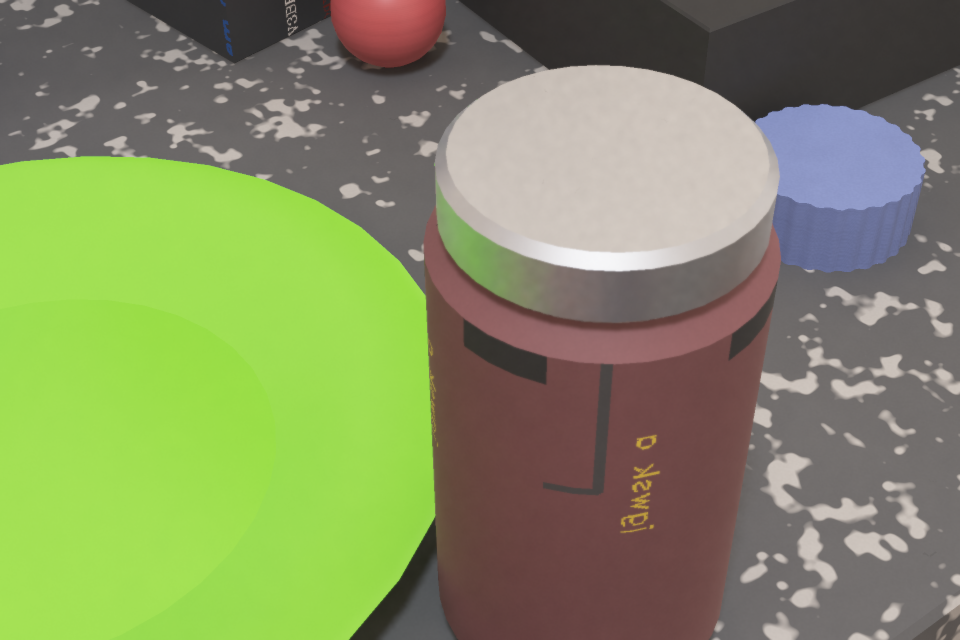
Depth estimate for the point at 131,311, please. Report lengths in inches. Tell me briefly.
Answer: Roughly 15.7 inches.
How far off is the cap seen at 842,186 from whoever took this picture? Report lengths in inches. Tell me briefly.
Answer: Somewhere near 16.1 inches.
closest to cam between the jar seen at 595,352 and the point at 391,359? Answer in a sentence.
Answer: That would be the jar seen at 595,352.
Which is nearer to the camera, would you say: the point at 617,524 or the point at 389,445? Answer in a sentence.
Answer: The closer one is the point at 617,524.
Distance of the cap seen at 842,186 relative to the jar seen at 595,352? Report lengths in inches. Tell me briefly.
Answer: Just about 7.7 inches.
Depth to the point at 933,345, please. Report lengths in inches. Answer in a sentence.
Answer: The point at 933,345 sits about 15.4 inches away.
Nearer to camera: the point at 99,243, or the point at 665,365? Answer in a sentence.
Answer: The point at 665,365 is the nearer one.
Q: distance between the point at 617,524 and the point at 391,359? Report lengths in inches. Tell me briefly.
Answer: ~4.6 inches
